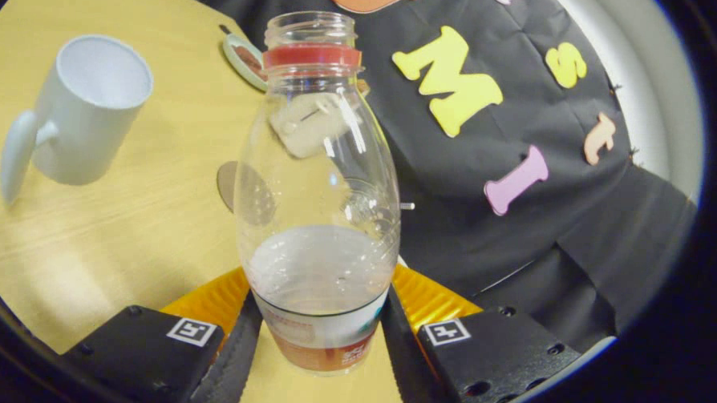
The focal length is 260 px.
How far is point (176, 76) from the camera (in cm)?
38.5
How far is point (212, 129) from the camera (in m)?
0.378
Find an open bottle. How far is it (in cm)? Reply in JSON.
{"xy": [317, 185], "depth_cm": 8.3}
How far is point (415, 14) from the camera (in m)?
0.733
